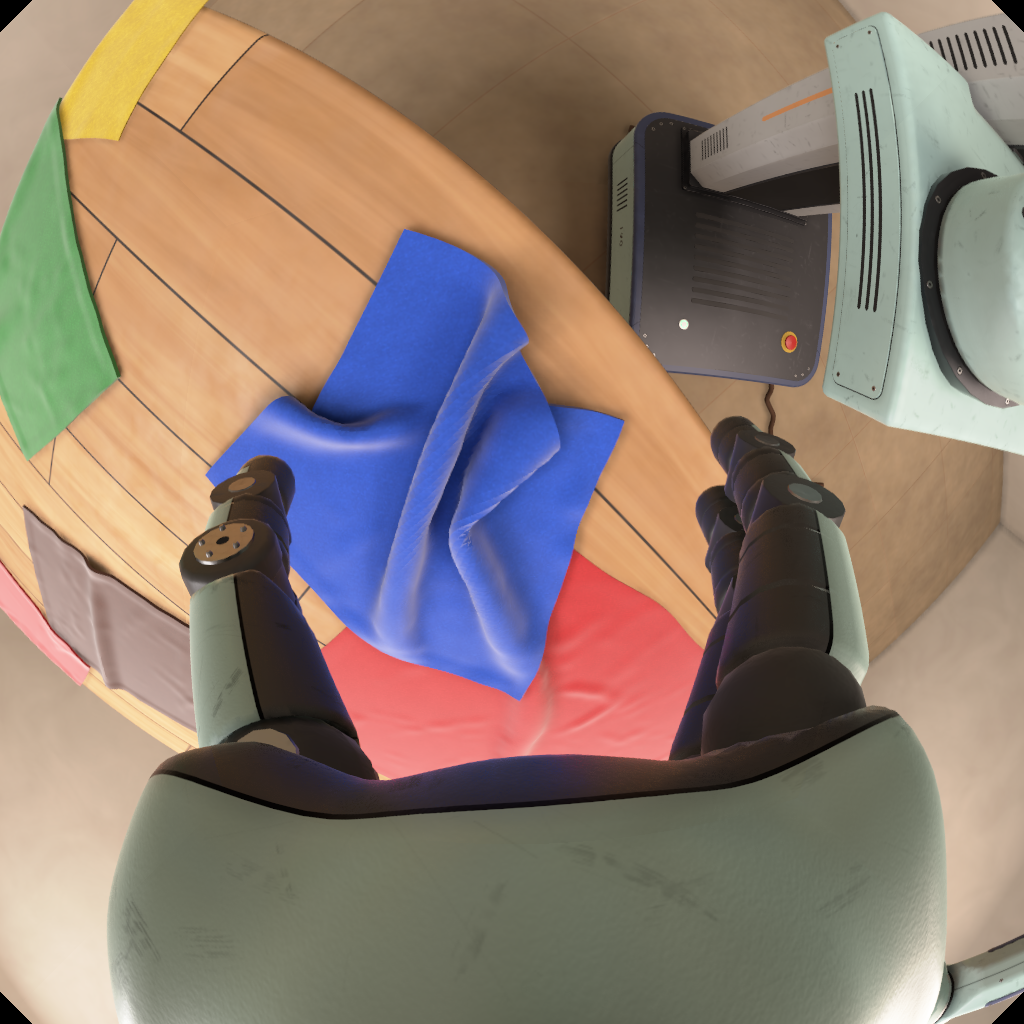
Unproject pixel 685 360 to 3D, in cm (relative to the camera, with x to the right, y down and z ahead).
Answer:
(34.3, -29.9, 75.2)

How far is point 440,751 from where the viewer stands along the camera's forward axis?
1.631ft

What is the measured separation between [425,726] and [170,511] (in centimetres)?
37.3

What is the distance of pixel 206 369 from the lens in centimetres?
24.9

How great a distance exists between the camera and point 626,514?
1.086ft

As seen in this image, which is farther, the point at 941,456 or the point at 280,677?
the point at 941,456

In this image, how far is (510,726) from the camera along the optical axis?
0.452 metres

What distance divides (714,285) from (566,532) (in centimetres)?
67.2

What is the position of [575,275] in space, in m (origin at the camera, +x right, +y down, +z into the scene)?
(0.041, -0.153, 0.242)

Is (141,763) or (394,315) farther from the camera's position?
(141,763)

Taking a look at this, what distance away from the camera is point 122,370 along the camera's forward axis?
236 millimetres

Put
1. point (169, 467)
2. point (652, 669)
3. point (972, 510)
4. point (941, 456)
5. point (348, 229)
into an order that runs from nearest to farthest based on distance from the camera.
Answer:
point (348, 229), point (169, 467), point (652, 669), point (941, 456), point (972, 510)

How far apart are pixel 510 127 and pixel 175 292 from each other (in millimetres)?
906

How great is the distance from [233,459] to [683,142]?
87.3 centimetres

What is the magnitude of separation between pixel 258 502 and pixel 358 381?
0.178 meters

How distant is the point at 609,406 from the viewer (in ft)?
0.941

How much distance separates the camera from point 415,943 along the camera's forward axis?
0.016 m

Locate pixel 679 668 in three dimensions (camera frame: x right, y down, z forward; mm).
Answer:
(192, 179, 436)

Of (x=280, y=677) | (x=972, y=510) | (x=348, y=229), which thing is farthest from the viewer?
(x=972, y=510)

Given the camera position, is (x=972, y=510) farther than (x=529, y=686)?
Yes

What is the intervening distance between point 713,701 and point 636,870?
0.036 m

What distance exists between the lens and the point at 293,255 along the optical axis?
8.64 inches

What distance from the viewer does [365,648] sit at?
39.1 centimetres
